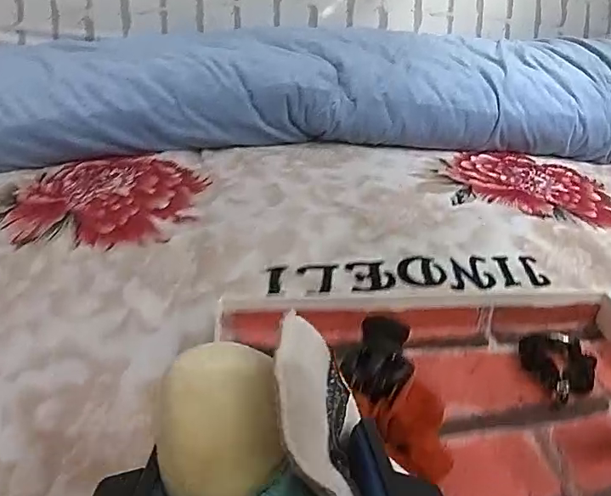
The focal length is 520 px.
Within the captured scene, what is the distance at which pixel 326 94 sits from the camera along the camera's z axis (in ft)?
2.457

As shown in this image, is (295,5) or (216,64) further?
(295,5)

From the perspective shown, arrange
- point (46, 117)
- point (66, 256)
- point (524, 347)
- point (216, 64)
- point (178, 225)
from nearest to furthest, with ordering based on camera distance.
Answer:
1. point (524, 347)
2. point (66, 256)
3. point (178, 225)
4. point (46, 117)
5. point (216, 64)

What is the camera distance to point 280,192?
623 mm

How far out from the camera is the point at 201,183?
650 mm

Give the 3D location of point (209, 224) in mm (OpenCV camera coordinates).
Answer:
(-101, -25, 548)

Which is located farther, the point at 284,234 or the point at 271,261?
the point at 284,234

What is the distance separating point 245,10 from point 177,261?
0.797 meters

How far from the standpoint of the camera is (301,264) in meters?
0.481

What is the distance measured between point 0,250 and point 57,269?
9.4 cm

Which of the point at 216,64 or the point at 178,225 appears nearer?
the point at 178,225

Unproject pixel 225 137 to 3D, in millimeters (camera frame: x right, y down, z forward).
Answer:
(-114, -162, 747)

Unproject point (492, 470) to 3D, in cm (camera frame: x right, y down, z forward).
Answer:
(11.5, 13.0, 28.1)

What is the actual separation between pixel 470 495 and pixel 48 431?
0.848 feet

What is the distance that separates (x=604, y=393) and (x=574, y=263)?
204 millimetres

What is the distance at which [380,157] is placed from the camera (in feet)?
2.455

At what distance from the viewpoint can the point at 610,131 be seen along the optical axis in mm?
799

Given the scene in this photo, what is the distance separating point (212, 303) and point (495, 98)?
0.603 m

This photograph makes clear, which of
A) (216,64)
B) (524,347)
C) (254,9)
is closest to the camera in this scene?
(524,347)

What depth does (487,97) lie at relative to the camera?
2.581 ft

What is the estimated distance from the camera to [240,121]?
0.739 metres

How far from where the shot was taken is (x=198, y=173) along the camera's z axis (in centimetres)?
68.1

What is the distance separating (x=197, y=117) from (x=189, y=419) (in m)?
0.676
